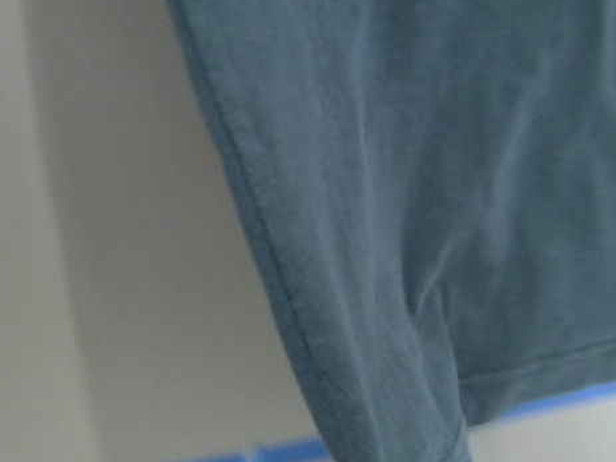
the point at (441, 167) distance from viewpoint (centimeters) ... 23.5
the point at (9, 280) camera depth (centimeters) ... 19.4
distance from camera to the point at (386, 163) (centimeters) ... 22.4
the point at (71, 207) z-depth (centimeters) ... 19.7
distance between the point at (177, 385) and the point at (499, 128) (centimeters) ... 15.3
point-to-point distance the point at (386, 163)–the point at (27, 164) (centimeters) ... 11.7
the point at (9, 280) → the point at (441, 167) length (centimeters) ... 15.2
